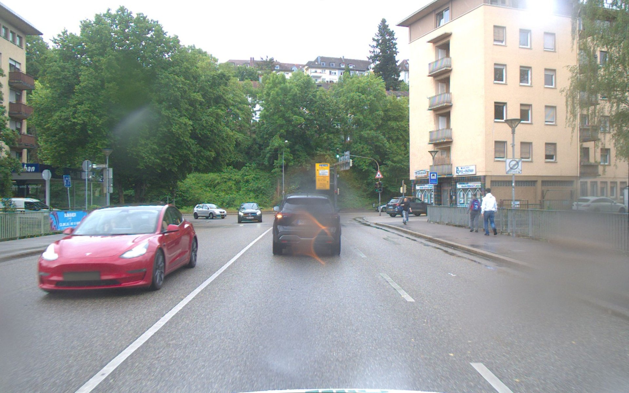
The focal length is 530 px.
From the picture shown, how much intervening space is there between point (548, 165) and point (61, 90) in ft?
123

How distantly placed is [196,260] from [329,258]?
10.9ft

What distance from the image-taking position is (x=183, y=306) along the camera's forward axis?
288 inches

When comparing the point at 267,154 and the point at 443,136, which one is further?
the point at 267,154

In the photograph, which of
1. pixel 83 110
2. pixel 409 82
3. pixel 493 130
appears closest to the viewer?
pixel 83 110

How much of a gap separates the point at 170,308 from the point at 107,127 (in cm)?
3335

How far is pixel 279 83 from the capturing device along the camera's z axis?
7519 cm

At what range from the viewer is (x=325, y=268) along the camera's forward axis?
450 inches

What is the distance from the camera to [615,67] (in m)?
32.0

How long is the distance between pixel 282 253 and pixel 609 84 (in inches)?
1138

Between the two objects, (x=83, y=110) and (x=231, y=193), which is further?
(x=231, y=193)

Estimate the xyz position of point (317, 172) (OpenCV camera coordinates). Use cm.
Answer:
(-25, -277, 7409)

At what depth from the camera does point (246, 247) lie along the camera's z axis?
52.4 ft

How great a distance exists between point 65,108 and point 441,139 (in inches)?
1153

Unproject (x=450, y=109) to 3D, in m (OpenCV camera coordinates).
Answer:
(11.07, -6.77, 44.70)

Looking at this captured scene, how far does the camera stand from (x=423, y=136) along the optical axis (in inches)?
1921

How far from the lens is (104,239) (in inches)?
348

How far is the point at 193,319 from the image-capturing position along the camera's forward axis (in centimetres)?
665

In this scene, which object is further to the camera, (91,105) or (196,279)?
(91,105)

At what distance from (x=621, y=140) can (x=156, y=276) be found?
29052mm

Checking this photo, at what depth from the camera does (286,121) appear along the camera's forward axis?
79.2m

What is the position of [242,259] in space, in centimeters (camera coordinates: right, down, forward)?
(-186, 153, 1276)

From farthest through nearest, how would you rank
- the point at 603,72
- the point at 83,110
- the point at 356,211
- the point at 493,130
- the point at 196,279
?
1. the point at 356,211
2. the point at 493,130
3. the point at 83,110
4. the point at 603,72
5. the point at 196,279
